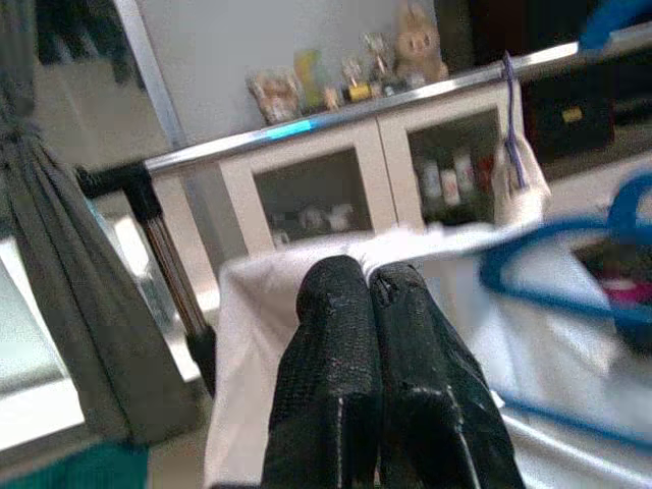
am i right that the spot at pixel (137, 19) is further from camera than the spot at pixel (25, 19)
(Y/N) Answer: Y
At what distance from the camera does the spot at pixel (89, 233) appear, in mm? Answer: 1024 millimetres
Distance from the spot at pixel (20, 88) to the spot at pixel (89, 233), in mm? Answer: 355 millimetres
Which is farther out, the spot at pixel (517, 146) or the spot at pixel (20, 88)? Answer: the spot at pixel (20, 88)
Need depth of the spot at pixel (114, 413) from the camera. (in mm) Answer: 1108 millimetres
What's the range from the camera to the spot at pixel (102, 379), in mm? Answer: 1088 millimetres
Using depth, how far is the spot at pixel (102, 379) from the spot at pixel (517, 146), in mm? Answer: 1132 millimetres
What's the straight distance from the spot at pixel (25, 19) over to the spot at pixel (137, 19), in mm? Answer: 258 millimetres
